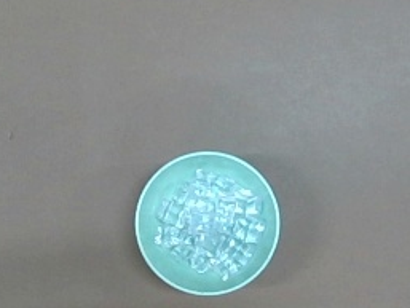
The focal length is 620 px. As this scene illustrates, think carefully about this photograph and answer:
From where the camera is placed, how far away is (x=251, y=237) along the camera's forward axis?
59.7 centimetres

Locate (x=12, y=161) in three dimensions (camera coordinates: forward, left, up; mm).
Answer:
(637, 193, -9)

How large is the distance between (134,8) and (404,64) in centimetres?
27.6

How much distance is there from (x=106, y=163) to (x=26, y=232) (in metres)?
0.107

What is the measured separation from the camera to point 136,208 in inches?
24.76

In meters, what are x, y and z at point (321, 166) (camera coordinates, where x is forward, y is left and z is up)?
(0.619, -0.118, -0.013)

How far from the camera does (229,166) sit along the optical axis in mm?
594

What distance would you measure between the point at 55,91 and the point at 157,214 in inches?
6.40

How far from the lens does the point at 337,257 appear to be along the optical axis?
0.618 m

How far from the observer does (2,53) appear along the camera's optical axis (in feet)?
2.091

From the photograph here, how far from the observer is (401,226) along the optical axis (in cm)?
61.4

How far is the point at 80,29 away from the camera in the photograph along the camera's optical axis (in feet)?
2.076

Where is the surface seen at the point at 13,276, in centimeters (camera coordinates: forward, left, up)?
(63.7, 19.4, -12.5)

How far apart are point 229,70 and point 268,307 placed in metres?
0.243

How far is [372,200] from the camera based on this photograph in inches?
24.25

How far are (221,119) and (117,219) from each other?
14.6cm

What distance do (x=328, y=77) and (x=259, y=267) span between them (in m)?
0.202

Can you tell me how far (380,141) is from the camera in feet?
2.020
